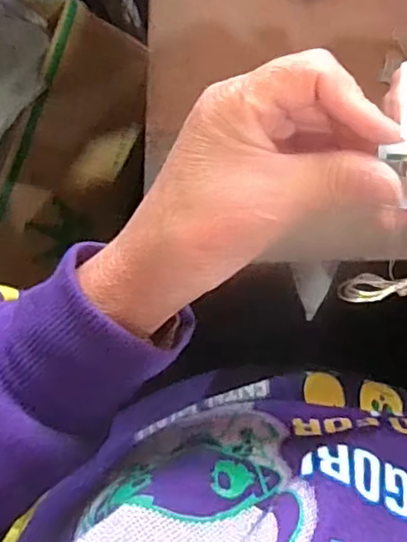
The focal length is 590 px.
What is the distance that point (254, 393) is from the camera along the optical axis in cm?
34.5

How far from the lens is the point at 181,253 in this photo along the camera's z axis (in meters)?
0.223

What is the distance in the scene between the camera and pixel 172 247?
0.222 metres

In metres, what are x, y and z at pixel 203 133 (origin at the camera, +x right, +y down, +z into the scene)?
(0.000, -0.051, 0.212)

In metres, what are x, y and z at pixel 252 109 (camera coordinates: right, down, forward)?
(0.017, -0.058, 0.203)

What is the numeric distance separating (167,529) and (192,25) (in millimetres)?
233

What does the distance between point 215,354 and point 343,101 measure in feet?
0.920

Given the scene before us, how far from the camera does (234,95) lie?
0.205 m

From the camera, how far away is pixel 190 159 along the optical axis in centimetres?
21.5

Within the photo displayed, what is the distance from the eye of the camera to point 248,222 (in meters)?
0.220

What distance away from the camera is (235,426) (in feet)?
0.954

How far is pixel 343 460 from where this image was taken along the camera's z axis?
0.249 metres

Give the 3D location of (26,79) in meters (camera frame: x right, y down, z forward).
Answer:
(-0.151, -0.165, 0.506)

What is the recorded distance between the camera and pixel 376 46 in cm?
29.9

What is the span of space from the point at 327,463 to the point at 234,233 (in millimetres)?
99
